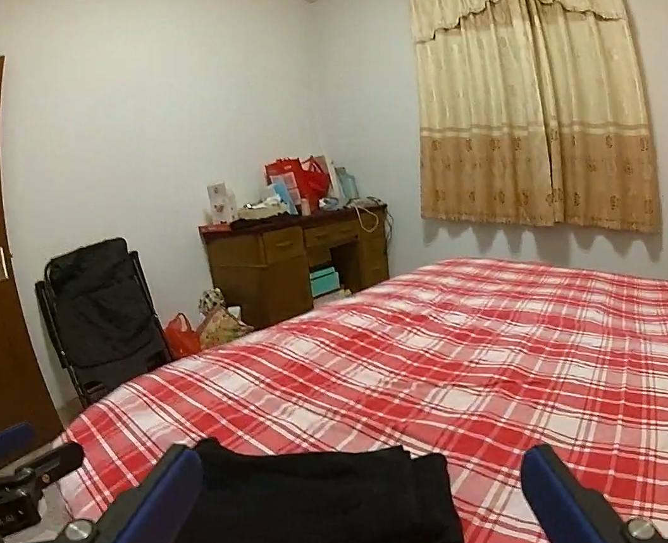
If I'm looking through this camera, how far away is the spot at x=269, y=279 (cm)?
around 214.5 centimeters
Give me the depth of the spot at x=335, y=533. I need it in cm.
around 29.9 centimeters
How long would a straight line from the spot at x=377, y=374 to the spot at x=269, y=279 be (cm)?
around 155.2 centimeters
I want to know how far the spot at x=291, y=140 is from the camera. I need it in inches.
around 116.1 inches
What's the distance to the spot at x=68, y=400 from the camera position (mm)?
around 1753 millimeters
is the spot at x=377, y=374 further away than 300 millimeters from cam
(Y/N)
Y
